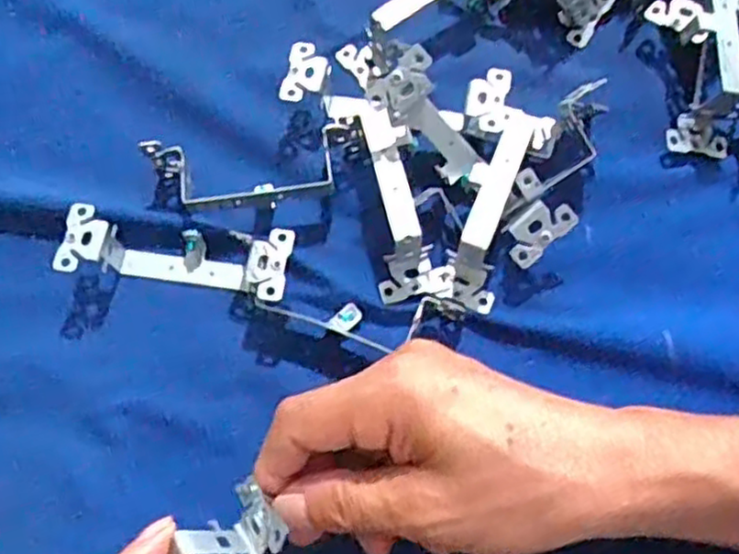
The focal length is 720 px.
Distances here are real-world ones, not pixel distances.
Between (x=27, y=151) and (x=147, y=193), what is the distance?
2.78 inches

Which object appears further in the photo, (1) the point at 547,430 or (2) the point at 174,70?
(2) the point at 174,70

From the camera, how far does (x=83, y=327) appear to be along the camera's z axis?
1.123ft

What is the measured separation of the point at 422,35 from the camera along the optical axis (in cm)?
35.7

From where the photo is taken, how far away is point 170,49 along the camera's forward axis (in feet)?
1.29

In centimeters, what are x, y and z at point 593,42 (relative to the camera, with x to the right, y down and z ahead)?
(11.5, -12.0, 36.8)

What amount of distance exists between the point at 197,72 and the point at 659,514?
30.7cm

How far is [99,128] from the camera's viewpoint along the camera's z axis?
37.8 centimetres

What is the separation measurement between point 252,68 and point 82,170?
0.10 m

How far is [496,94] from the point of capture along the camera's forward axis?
0.34 metres

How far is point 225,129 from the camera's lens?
1.226 feet

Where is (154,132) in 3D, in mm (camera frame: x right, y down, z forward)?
(-113, -76, 378)

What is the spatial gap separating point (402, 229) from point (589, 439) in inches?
4.73

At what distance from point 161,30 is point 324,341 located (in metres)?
0.20

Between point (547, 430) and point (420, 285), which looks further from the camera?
point (420, 285)

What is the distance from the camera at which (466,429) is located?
0.24 meters

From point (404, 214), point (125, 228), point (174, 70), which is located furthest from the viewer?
point (174, 70)

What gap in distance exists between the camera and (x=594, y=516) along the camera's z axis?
23.6 cm

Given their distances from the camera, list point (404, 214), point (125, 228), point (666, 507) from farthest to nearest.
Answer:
point (125, 228), point (404, 214), point (666, 507)

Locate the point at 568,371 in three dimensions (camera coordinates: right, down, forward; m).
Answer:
(0.090, 0.043, 0.323)

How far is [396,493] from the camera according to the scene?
24.6 cm

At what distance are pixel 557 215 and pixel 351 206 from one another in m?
0.10
